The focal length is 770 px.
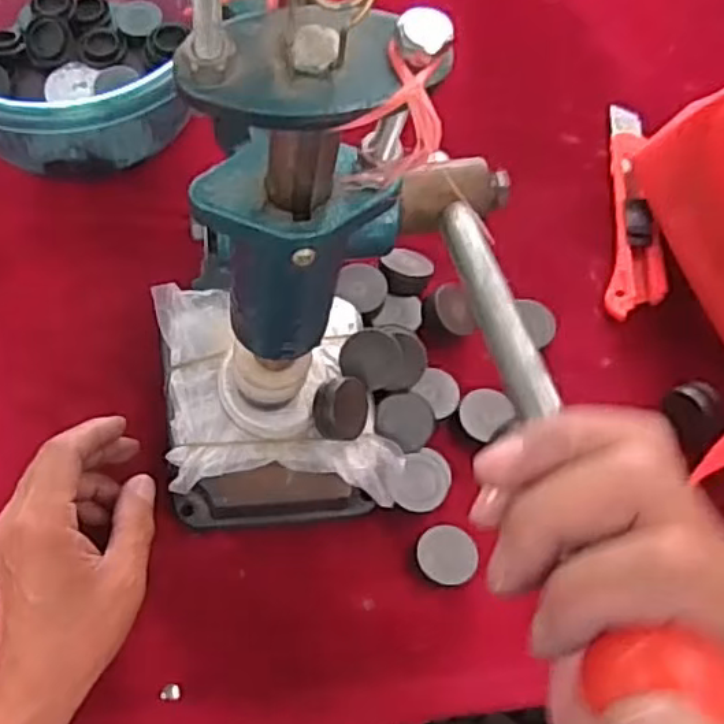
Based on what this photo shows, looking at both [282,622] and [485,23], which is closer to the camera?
[282,622]

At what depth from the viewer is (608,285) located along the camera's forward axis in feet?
1.74

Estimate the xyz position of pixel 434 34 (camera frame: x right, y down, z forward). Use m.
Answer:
(0.016, -0.085, 0.226)

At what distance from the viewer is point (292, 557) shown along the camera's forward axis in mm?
420

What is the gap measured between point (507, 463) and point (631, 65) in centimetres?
46.7

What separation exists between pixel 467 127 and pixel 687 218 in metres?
0.15

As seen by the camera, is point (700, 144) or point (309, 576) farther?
point (700, 144)

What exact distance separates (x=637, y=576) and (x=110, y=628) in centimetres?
24.2

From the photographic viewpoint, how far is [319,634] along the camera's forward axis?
408 millimetres

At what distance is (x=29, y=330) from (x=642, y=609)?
386 millimetres

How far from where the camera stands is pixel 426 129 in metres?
0.23

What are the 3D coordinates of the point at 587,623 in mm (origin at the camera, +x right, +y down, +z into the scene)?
(55, 69, 208)

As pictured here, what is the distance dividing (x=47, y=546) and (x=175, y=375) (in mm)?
127

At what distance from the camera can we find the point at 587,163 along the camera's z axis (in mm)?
573

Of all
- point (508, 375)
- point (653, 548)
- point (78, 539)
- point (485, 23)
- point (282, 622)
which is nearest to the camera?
point (653, 548)

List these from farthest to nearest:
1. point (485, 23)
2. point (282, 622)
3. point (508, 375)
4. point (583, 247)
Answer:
1. point (485, 23)
2. point (583, 247)
3. point (282, 622)
4. point (508, 375)

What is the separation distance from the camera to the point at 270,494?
407mm

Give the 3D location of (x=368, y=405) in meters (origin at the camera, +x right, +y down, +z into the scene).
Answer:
(0.000, 0.027, 0.433)

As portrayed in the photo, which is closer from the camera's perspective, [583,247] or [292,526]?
[292,526]

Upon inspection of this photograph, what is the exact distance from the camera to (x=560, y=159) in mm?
571

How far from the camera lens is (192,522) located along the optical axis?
411 millimetres

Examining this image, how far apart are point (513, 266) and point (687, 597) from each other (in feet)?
1.13

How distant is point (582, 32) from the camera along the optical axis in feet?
2.05
